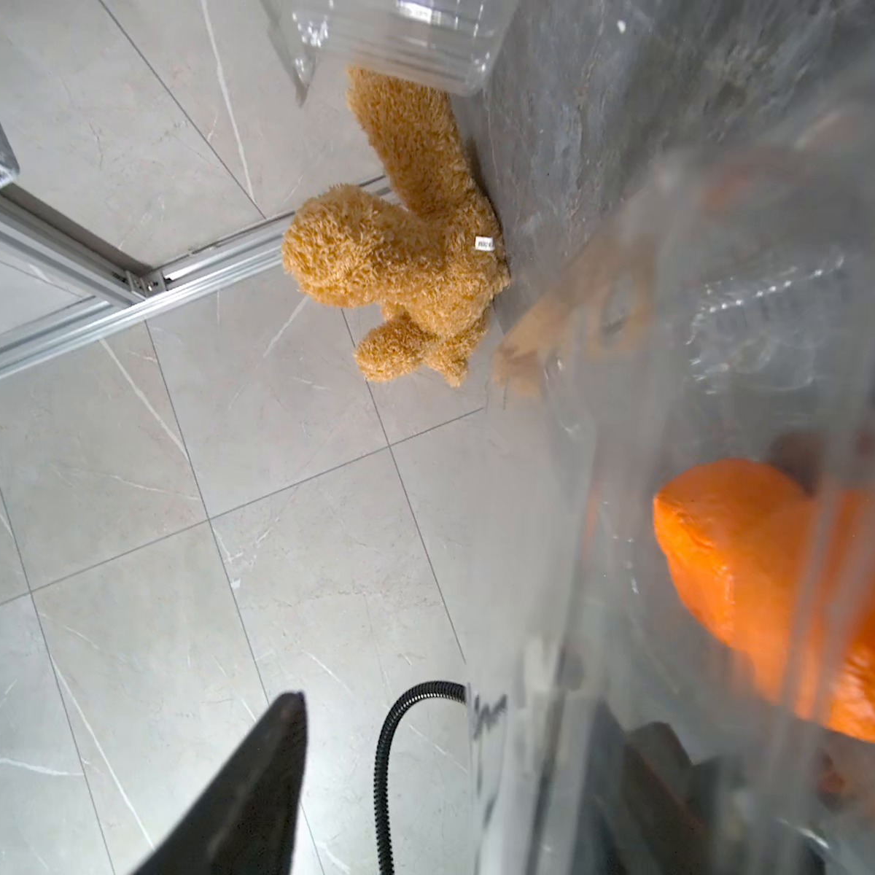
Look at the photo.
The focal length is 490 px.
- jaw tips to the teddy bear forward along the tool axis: 307 mm
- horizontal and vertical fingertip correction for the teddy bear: left 25 mm and up 40 mm
